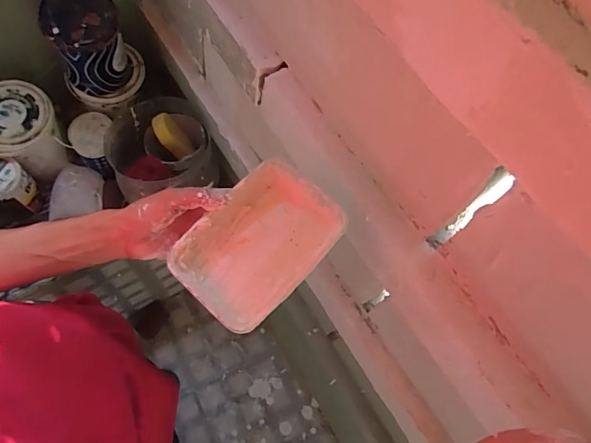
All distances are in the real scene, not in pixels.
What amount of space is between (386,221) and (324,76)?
0.658 ft

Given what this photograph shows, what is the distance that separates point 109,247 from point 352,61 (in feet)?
1.102

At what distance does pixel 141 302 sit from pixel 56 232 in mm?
1040

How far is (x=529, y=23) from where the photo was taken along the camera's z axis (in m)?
0.277

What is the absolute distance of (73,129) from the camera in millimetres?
957

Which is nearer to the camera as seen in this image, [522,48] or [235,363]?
[522,48]

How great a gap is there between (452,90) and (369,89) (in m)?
0.165

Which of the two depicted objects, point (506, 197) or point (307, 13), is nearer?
point (506, 197)

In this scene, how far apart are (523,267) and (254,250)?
0.844ft

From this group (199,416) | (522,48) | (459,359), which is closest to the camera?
(522,48)

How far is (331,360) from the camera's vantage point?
1011 mm

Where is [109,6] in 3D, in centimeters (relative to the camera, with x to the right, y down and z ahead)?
(-37.6, -43.2, 84.5)

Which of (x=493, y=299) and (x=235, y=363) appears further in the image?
(x=235, y=363)

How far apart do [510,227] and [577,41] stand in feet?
0.550

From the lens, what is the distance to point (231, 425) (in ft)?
4.471

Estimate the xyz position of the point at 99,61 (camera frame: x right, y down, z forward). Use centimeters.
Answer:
(-40.6, -32.9, 85.6)

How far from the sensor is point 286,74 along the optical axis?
62.1 centimetres

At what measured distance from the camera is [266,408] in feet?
4.619

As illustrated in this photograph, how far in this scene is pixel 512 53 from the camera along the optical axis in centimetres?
28.6

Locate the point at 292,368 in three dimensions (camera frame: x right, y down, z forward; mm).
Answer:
(-13, 519, 1463)

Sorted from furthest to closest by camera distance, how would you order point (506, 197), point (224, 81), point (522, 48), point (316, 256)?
point (224, 81) → point (316, 256) → point (506, 197) → point (522, 48)

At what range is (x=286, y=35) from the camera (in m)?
0.599

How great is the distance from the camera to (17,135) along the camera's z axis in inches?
35.24
